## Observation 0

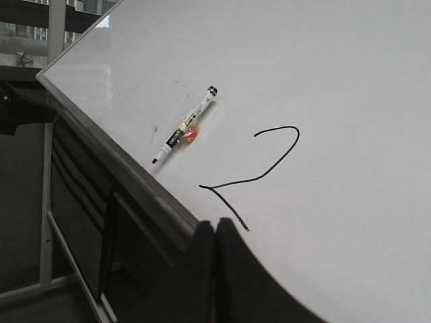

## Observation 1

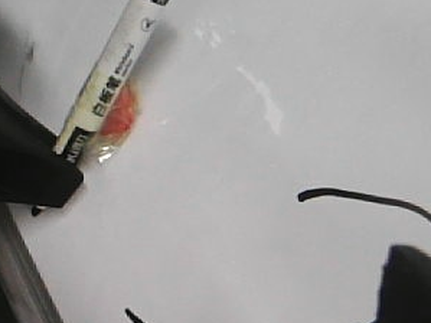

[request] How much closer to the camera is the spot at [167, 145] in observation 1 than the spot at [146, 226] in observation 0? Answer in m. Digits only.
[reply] 0.152
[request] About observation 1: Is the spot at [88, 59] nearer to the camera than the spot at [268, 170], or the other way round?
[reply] spot at [268, 170]
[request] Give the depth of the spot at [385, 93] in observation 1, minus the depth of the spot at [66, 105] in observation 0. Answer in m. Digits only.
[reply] -0.415
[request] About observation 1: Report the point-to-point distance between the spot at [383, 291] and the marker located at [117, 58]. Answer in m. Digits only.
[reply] 0.223
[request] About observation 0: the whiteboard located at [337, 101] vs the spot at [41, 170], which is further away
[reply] spot at [41, 170]
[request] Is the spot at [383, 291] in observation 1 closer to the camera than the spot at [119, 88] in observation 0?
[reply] Yep
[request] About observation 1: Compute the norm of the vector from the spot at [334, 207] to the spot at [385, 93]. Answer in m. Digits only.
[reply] 0.047
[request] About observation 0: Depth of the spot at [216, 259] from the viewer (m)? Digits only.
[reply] 0.093
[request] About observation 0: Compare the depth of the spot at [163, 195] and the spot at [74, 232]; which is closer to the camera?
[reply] spot at [163, 195]
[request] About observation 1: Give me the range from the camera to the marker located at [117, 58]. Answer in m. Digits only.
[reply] 0.307
